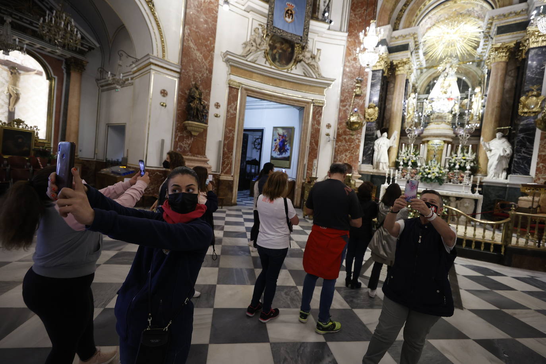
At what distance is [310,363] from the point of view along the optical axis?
7.04 feet

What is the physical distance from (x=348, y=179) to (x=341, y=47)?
6.70 m

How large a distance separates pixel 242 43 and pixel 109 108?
6.27 metres

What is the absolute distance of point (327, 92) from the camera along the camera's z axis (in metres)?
10.9

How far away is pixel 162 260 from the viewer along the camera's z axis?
3.99 feet

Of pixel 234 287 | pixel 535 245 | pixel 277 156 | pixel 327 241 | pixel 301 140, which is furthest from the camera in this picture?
pixel 277 156

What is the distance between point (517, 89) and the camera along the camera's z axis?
9.29 m

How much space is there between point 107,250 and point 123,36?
9.79 meters

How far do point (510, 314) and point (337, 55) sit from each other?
10.5m

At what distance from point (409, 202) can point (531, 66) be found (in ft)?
36.3

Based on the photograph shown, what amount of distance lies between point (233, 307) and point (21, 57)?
13.1m

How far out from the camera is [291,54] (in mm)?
10391

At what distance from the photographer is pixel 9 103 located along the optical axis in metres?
9.58

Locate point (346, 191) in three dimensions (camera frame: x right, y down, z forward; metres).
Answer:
(0.77, 0.10, 2.65)

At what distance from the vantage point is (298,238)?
239 inches

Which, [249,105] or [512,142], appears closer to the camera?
[512,142]

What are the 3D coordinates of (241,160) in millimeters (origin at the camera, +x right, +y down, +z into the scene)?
(-1771, -1192, 14172)

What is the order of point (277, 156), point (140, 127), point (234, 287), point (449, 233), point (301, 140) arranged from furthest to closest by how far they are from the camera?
point (277, 156) → point (301, 140) → point (140, 127) → point (234, 287) → point (449, 233)

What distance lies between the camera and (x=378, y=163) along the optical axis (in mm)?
10789

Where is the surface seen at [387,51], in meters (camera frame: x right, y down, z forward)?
(4.98, -5.71, 11.02)

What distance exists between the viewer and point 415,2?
10.8 m

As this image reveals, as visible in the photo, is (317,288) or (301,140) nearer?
(317,288)
